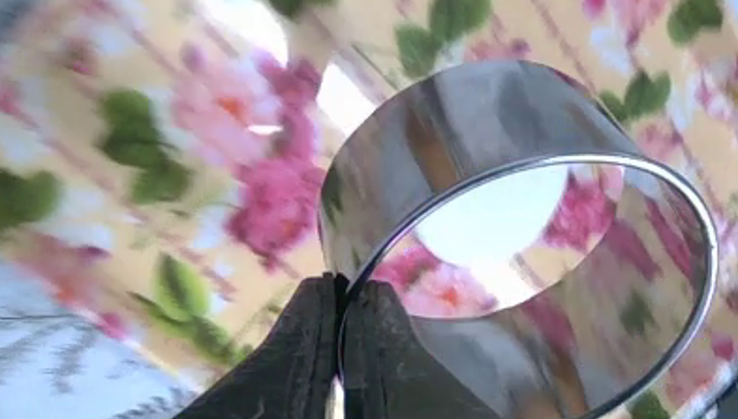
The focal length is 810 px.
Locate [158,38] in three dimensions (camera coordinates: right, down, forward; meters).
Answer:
(-0.057, -0.046, 0.217)

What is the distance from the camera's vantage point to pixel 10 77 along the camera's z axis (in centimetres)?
20.5

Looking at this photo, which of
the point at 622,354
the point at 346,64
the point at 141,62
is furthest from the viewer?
the point at 346,64

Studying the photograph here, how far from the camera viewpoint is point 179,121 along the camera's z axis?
0.228m

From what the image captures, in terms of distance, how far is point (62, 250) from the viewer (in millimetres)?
226

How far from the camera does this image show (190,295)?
0.817ft

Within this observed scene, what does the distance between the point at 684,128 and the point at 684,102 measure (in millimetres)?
11

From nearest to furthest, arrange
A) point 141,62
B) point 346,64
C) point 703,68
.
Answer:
point 141,62 < point 346,64 < point 703,68

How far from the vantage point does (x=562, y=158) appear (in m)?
0.127

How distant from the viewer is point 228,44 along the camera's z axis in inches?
8.88

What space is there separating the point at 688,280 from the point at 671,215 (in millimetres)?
12

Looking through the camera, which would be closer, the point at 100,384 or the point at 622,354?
the point at 622,354

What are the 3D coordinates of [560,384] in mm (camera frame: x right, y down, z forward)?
(37, 34, 159)

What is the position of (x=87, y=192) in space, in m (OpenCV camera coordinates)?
(-0.079, -0.005, 0.225)

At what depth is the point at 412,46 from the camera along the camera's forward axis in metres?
0.248

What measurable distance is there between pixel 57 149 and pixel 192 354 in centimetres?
7.5

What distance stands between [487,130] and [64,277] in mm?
142

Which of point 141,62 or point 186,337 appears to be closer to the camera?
point 141,62

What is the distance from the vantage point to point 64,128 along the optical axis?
216 mm

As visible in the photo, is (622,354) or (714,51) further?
(714,51)

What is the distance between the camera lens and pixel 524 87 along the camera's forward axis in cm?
14.6

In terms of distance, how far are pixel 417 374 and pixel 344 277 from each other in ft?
0.140

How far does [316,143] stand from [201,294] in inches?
2.30
